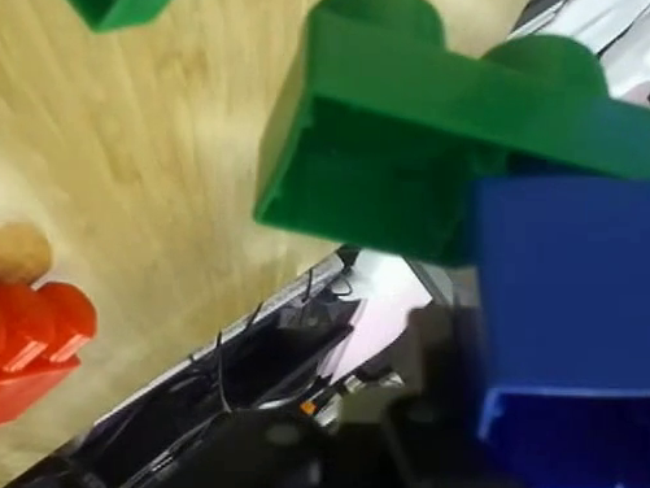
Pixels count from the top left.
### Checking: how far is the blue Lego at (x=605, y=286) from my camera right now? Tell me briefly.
Somewhere near 0.133 meters.

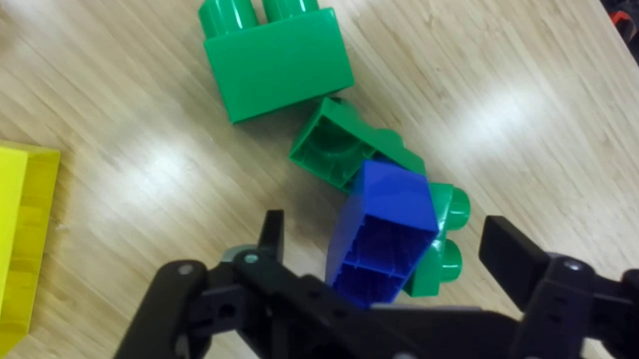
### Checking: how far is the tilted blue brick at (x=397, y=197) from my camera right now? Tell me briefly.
Somewhere near 0.153 meters.

